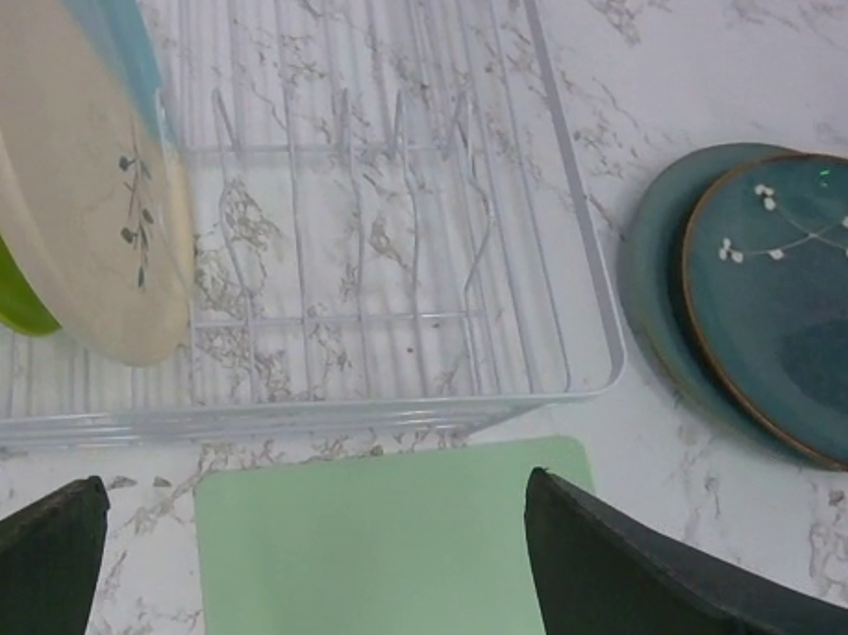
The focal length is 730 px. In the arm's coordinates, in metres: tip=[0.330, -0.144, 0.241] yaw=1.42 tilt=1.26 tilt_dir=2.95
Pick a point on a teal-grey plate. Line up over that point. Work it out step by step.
Teal-grey plate: at (795, 239)
Going straight down, the gripper lands at: (257, 610)
Offset right in the picture ≈ 0.331 m
Offset up in the picture ≈ 0.227 m
Picture right, in the arm's axes = (cos(yaw), sin(yaw)) = (cos(1.42), sin(1.42)) = (0.150, 0.989)
Picture up, in the arm's axes = (-sin(yaw), cos(yaw)) = (-0.989, 0.150)
Move = offset right × picture right + offset up × picture up = 0.331 × (0.150, 0.989) + 0.227 × (-0.989, 0.150) = (-0.175, 0.361) m
Goal = tip + move = (0.330, -0.144) + (-0.175, 0.361) = (0.155, 0.217) m
Length of the move = √((-0.175)² + 0.361²) = 0.401 m
Lined up to begin with (within 0.02 m)? 0.401 ≥ 0.02, so no
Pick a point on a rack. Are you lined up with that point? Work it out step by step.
Rack: at (404, 273)
Going straight down, the gripper lands at: (257, 610)
Offset right in the picture ≈ 0.080 m
Offset up in the picture ≈ 0.193 m
Picture right, in the arm's axes = (cos(yaw), sin(yaw)) = (cos(1.42), sin(1.42)) = (0.150, 0.989)
Picture up, in the arm's axes = (-sin(yaw), cos(yaw)) = (-0.989, 0.150)
Move = offset right × picture right + offset up × picture up = 0.080 × (0.150, 0.989) + 0.193 × (-0.989, 0.150) = (-0.179, 0.108) m
Goal = tip + move = (0.330, -0.144) + (-0.179, 0.108) = (0.151, -0.036) m
Length of the move = √((-0.179)² + 0.108²) = 0.209 m
Lined up (within 0.02 m)? 0.209 ≥ 0.02, so no
